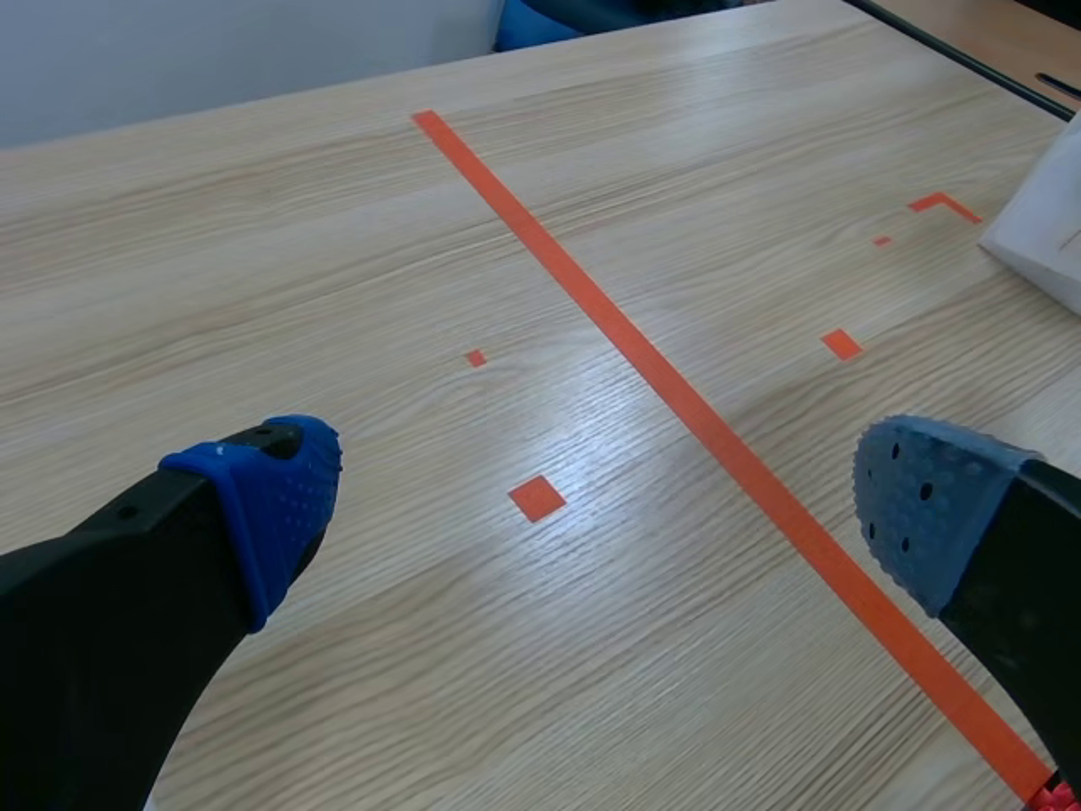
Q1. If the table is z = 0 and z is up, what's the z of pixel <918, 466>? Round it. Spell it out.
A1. nineteen centimetres

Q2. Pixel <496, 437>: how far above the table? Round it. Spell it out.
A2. zero centimetres

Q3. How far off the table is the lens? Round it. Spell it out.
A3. twenty-seven centimetres

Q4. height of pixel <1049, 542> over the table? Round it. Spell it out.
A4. twenty centimetres

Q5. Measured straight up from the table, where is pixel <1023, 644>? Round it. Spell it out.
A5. nineteen centimetres

